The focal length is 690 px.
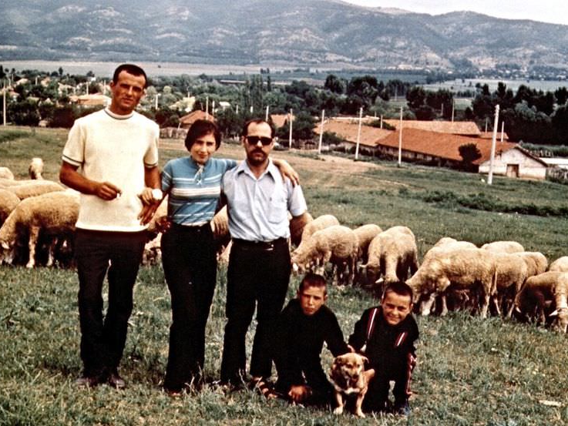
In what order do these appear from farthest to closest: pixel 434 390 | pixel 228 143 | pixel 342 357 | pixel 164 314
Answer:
pixel 228 143 → pixel 164 314 → pixel 434 390 → pixel 342 357

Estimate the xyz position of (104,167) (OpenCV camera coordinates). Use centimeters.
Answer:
(-163, -41, 629)

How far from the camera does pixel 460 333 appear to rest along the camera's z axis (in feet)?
37.0

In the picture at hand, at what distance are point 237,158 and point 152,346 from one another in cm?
4145

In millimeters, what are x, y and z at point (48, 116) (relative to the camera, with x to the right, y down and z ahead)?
(-22221, -9078, 65113)

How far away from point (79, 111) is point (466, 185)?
35925mm

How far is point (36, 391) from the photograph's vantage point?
19.6 ft

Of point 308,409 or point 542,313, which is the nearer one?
point 308,409

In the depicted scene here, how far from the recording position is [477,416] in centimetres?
726

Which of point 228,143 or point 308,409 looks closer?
point 308,409

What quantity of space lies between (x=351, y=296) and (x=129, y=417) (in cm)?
893

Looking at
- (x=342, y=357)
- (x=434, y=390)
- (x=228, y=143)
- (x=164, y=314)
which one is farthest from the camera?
(x=228, y=143)

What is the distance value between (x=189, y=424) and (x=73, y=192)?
31.9 ft

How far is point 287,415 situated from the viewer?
258 inches

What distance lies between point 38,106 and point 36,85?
16.2m

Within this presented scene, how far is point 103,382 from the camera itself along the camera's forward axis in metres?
6.77

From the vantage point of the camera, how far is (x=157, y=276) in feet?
45.4

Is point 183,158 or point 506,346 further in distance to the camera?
point 506,346

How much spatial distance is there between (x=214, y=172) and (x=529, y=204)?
108 feet

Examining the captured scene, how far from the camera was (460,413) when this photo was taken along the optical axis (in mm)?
7401

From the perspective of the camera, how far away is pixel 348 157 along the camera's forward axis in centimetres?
7003

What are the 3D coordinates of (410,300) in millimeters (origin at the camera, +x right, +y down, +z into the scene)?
(1282, 891, 6990)

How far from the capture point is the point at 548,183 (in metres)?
51.1
